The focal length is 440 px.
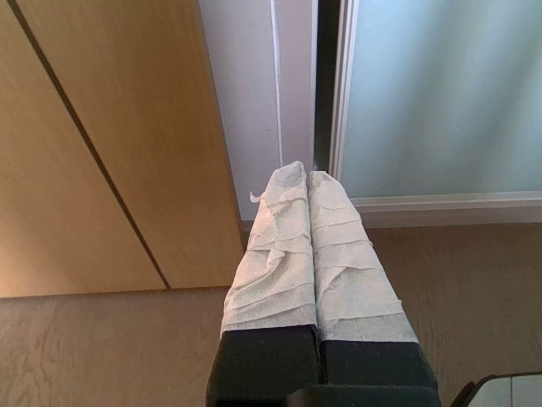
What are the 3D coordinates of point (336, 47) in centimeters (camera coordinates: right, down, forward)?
(9.2, -22.1, 62.1)

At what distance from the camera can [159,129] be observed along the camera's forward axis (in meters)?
0.521

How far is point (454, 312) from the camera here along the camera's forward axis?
2.800 ft

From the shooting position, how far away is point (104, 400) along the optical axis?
789mm

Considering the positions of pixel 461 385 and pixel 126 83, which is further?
pixel 461 385

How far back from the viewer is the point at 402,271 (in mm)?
909

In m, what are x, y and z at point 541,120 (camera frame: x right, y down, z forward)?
(0.456, -0.140, 0.746)

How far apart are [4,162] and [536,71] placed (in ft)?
2.498

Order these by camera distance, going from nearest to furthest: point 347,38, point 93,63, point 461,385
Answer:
point 93,63 < point 347,38 < point 461,385

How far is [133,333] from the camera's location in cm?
85.0

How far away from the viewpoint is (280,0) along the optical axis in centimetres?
53.8

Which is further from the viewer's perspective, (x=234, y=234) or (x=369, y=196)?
(x=369, y=196)

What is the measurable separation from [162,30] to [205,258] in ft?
1.476

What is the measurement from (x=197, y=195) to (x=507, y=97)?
0.512 meters

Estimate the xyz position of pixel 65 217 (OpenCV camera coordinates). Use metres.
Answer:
(-0.309, 0.022, 0.653)

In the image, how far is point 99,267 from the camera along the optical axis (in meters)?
0.783

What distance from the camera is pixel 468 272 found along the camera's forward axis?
902 mm

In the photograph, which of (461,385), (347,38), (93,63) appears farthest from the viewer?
(461,385)

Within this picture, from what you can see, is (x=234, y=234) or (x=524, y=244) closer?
(x=234, y=234)

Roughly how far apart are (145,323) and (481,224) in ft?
2.425

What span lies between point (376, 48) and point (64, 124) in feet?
1.408

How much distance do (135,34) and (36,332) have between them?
692 mm

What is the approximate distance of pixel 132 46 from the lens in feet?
1.403
